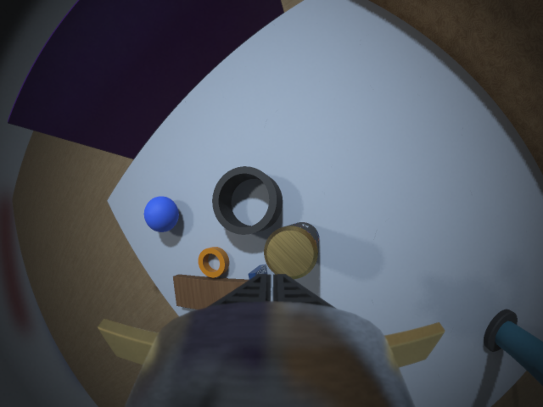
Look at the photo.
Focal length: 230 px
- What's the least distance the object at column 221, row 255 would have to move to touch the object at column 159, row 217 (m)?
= 0.067
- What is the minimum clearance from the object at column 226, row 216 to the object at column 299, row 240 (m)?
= 0.023
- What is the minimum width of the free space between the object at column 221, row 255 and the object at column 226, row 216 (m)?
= 0.047
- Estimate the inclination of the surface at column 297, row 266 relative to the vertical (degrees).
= 90
